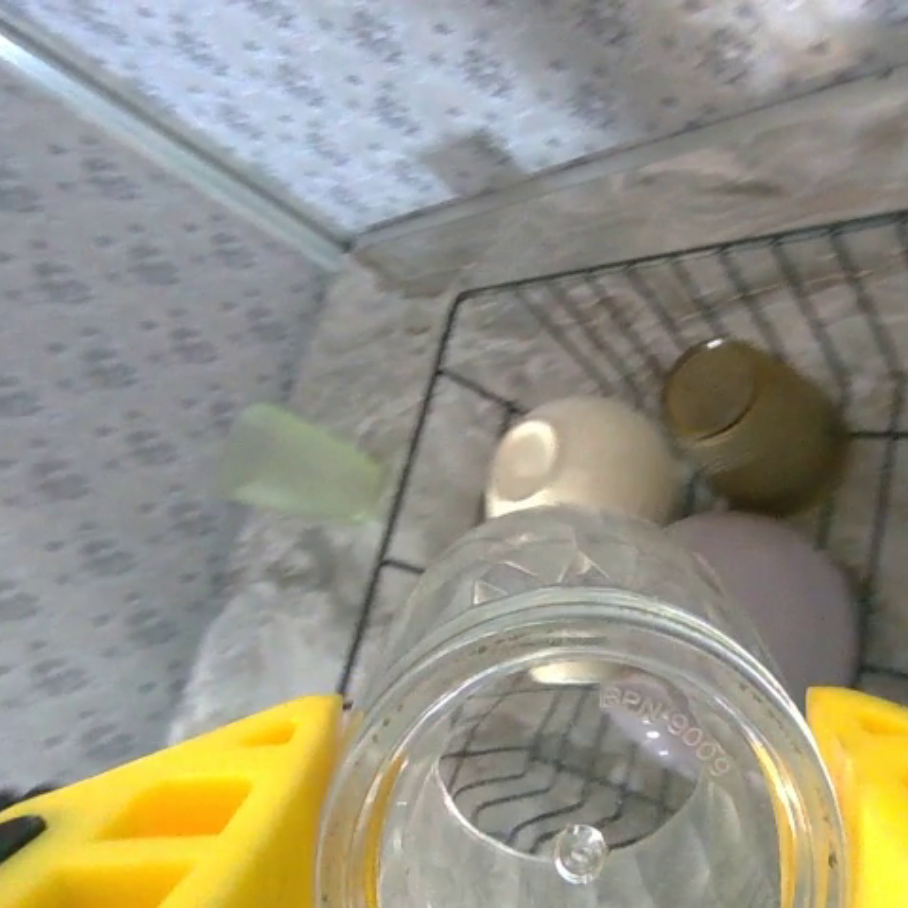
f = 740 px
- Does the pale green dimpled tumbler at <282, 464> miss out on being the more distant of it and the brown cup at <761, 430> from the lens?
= no
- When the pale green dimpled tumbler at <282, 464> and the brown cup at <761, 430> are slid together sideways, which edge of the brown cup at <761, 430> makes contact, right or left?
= left
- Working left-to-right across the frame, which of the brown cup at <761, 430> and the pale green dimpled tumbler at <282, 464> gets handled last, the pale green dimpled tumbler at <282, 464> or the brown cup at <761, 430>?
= the brown cup
